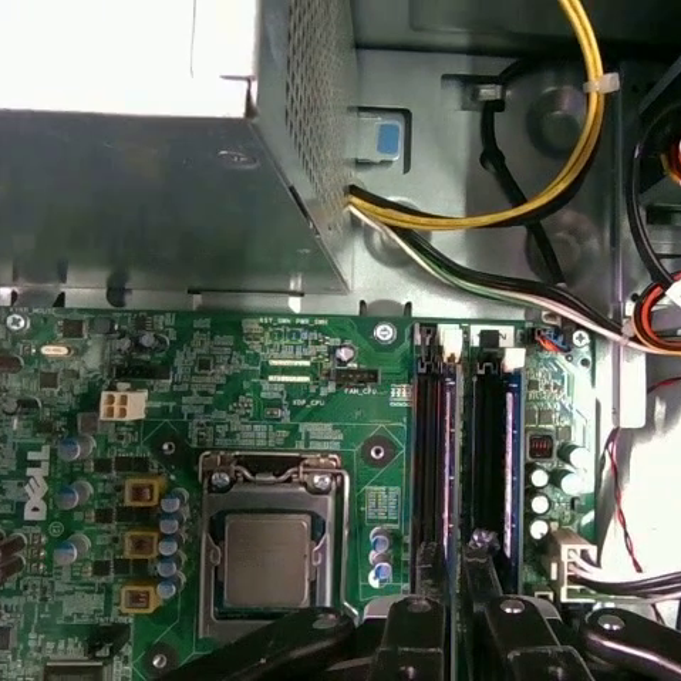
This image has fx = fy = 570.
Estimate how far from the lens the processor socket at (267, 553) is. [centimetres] 19.6
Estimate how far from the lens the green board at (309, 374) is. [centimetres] 20.6
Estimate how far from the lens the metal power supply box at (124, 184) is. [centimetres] 9.2
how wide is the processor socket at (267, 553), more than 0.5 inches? yes
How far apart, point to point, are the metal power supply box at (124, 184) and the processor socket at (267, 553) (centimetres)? 14.3
